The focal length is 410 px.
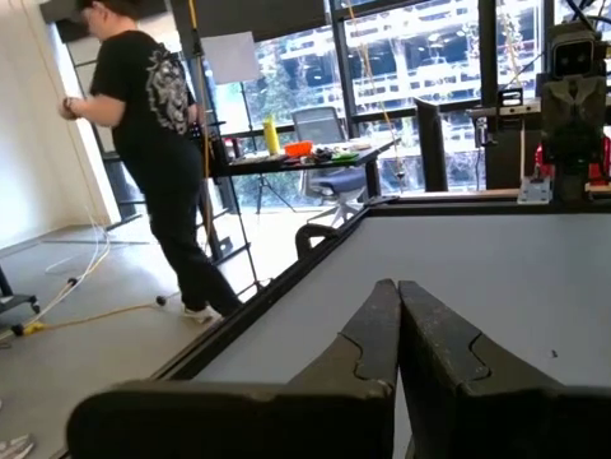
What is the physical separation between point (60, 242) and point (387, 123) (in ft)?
11.928

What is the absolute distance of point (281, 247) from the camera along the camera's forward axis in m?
3.094

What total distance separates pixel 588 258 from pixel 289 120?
10.561 ft

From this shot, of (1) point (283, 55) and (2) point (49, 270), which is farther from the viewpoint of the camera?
(2) point (49, 270)

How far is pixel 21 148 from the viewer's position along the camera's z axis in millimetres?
4211

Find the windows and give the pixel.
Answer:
(420, 51)

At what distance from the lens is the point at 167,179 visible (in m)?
1.793

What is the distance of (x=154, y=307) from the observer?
104.34 inches

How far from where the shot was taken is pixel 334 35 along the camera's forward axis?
3.172 m

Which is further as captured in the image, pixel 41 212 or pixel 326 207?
pixel 41 212

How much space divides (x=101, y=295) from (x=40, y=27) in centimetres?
286.1

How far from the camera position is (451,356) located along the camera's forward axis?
6.4 centimetres

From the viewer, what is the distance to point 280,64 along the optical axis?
11.212 feet

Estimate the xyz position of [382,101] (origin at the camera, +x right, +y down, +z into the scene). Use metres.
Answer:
(0.606, -0.996, 3.175)

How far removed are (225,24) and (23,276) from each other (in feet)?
8.960

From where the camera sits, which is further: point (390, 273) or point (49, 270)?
point (49, 270)

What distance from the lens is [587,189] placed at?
655 millimetres

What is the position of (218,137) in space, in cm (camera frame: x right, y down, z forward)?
(-49.6, -53.3, 245.0)
